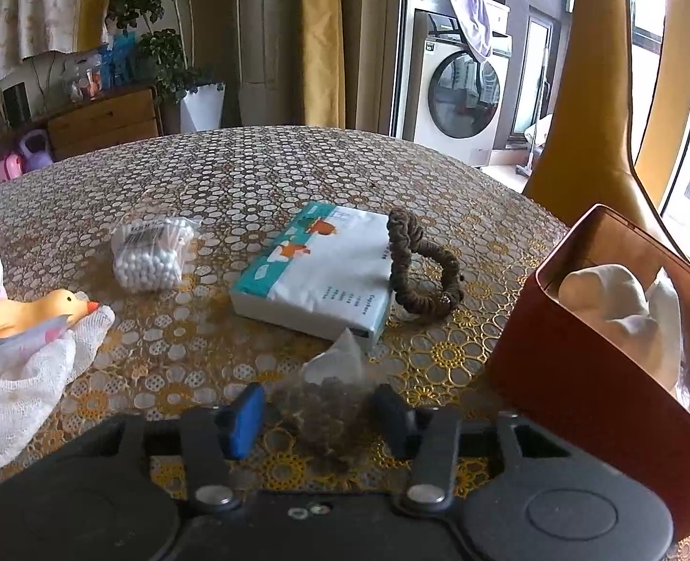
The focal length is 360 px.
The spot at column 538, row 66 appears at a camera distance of 1735 mm.
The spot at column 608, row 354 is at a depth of 117 mm.
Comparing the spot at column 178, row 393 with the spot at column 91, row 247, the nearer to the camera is the spot at column 178, row 393.
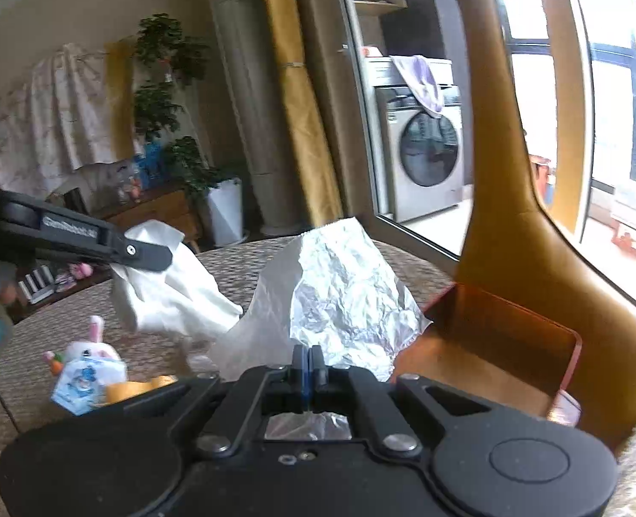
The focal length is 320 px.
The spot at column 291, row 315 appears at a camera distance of 155 mm.
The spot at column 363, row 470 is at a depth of 48 mm.
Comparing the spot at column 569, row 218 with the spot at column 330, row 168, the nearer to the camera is the spot at column 569, row 218.
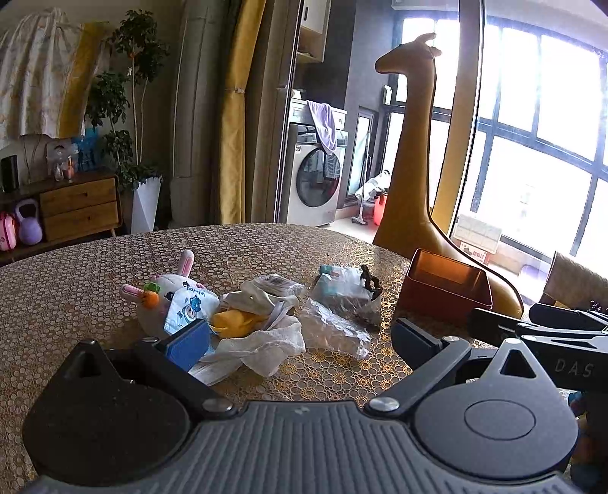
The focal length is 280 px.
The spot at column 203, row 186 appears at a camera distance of 1743 mm.
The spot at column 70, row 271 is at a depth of 467 mm.
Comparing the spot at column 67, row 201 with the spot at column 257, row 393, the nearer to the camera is the spot at column 257, row 393.
